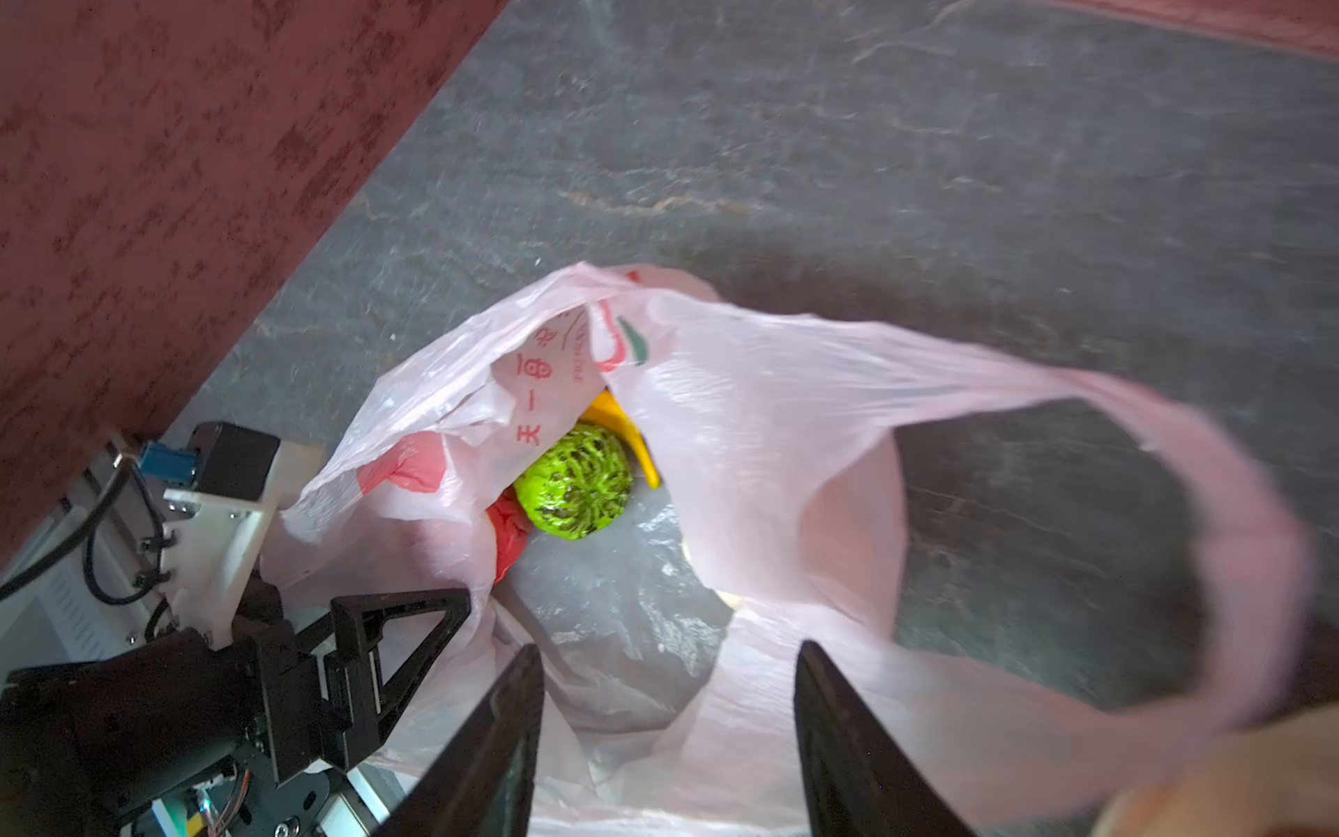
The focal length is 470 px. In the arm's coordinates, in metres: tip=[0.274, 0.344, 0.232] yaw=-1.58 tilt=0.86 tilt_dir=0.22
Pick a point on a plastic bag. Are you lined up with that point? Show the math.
Plastic bag: pixel (411, 489)
Where the gripper would land if lowered straight down: (745, 623)
Error right in the image: about -0.156 m
Error up in the image: about 0.063 m
Image right, in the arm's axes = (cos(yaw), sin(yaw)) = (cos(-1.58), sin(-1.58)) = (-0.009, -1.000)
Image up, in the arm's axes = (-sin(yaw), cos(yaw)) = (1.000, -0.009)
Move = error right * image right + error up * image up = -0.156 * (-0.009, -1.000) + 0.063 * (1.000, -0.009) = (0.064, 0.155) m
Goal = tip + move = (0.274, 0.344) + (0.064, 0.155) = (0.338, 0.499) m
Distance to move = sqrt(0.064^2 + 0.155^2) = 0.168 m
Lined up (within 0.02 m)? 0.168 >= 0.02, so no
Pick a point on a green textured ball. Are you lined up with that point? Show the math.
Green textured ball: pixel (574, 489)
Where the gripper would land if lowered straight down: (745, 623)
Error right in the image: about -0.088 m
Error up in the image: about 0.068 m
Image right, in the arm's axes = (cos(yaw), sin(yaw)) = (cos(-1.58), sin(-1.58)) = (-0.009, -1.000)
Image up, in the arm's axes = (-sin(yaw), cos(yaw)) = (1.000, -0.009)
Move = error right * image right + error up * image up = -0.088 * (-0.009, -1.000) + 0.068 * (1.000, -0.009) = (0.069, 0.087) m
Goal = tip + move = (0.274, 0.344) + (0.069, 0.087) = (0.343, 0.431) m
Distance to move = sqrt(0.069^2 + 0.087^2) = 0.111 m
Lined up (within 0.02 m)? 0.111 >= 0.02, so no
